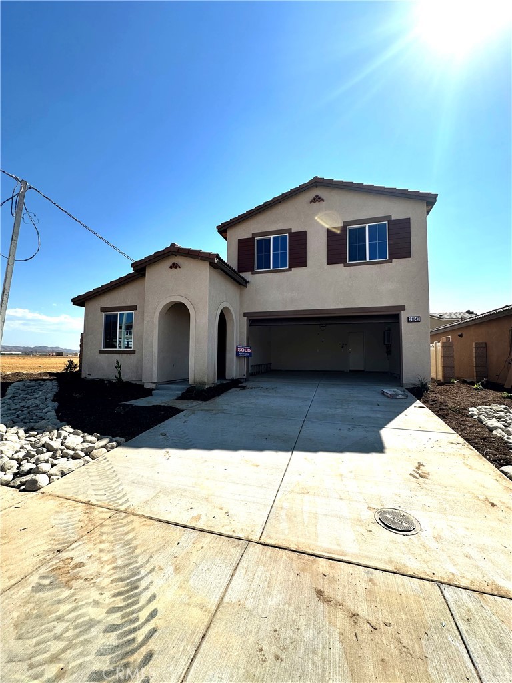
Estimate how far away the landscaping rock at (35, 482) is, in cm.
335.9
